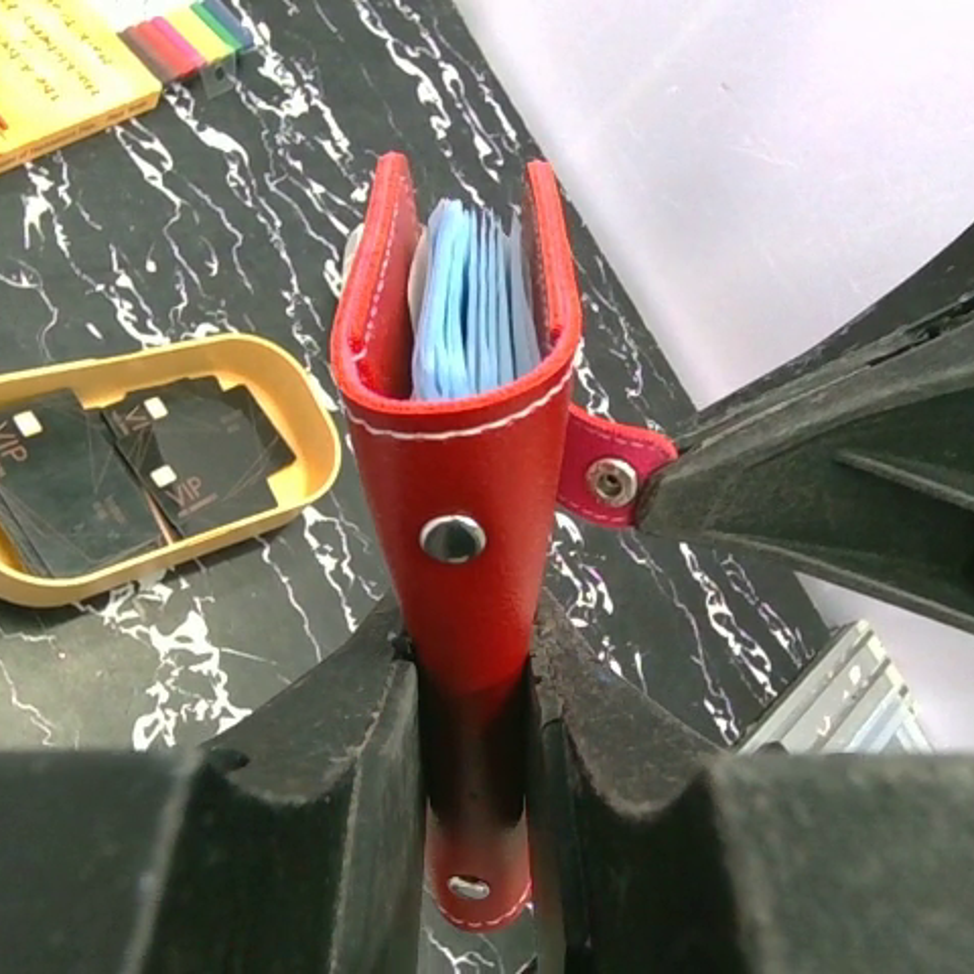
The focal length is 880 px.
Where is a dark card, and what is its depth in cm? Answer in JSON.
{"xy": [203, 447], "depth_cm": 46.8}
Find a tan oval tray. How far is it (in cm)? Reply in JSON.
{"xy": [238, 360], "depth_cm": 48.7}
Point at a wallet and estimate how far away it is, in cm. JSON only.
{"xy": [471, 461], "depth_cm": 8.6}
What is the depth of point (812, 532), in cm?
16.3
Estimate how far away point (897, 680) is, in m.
0.77
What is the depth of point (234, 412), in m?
0.49
